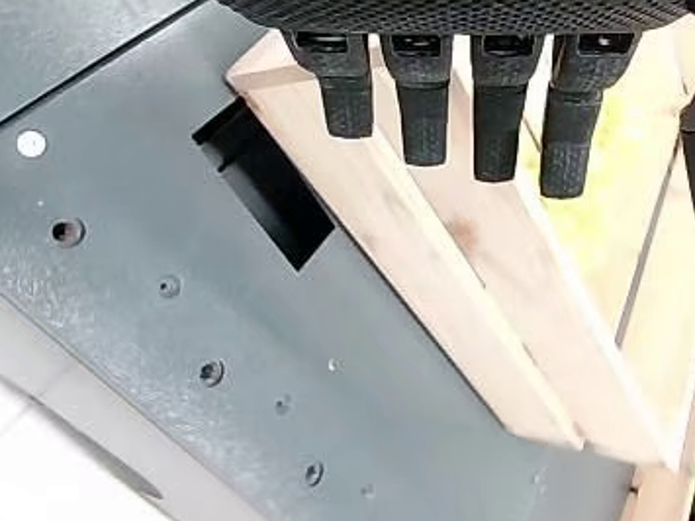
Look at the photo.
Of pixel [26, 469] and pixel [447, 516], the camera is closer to pixel [447, 516].
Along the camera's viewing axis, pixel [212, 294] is 0.32m out.
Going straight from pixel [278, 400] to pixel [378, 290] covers 0.09m.
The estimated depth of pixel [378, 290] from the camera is 0.40m.
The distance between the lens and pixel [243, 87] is 0.31m.
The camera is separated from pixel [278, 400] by 0.35m.
